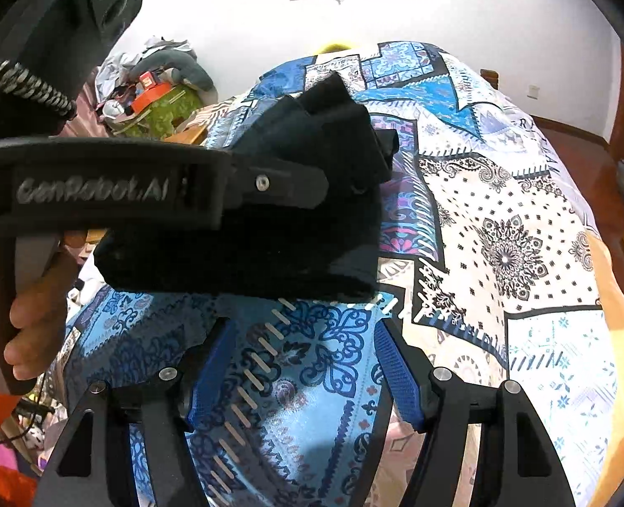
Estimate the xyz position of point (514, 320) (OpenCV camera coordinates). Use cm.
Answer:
(19.8, 6.3, 18.7)

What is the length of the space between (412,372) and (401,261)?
0.110 m

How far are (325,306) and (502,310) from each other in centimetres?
18.2

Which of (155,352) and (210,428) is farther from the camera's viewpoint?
(155,352)

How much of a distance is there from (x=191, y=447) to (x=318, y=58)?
36.97 inches

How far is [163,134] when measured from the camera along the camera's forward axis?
4.373ft

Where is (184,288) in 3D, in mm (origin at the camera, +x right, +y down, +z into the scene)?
(-90, 25, 165)

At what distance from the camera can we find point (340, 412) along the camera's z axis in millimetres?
103

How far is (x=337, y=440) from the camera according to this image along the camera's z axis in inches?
3.68

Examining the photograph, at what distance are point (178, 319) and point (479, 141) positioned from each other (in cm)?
46.9

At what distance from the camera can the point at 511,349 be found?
0.563 feet

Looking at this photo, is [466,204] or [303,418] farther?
[466,204]

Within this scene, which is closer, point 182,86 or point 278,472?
point 278,472

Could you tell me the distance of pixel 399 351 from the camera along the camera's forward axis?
85 mm

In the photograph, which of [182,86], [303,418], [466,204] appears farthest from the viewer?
[182,86]

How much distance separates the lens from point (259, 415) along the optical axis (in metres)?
0.105

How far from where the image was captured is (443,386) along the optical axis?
0.215 feet

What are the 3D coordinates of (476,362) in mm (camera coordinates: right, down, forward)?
(105, 68, 128)

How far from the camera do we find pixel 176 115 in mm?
1326

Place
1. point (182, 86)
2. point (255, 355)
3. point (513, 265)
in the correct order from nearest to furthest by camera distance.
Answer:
point (255, 355)
point (513, 265)
point (182, 86)

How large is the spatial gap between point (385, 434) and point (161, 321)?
15.7 cm

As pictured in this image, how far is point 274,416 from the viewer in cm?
10.4

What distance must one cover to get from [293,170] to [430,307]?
0.383ft
